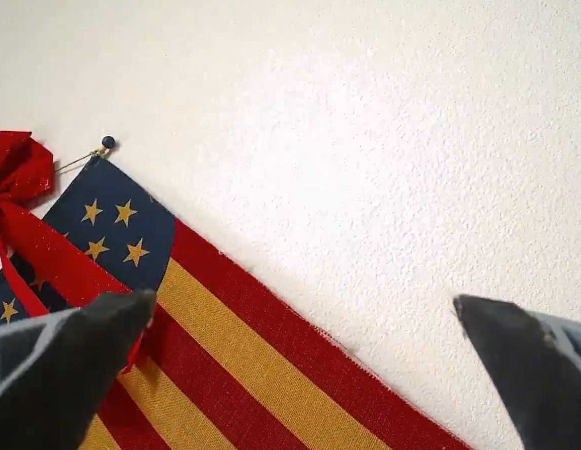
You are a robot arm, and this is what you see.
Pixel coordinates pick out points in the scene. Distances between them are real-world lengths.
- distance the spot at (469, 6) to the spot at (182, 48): 0.447 metres.
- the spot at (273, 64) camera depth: 0.689 metres.
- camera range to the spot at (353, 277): 0.532 metres.
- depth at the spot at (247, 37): 0.729 metres.
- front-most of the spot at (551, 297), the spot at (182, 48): The spot at (551, 297).
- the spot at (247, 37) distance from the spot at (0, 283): 0.521 metres.
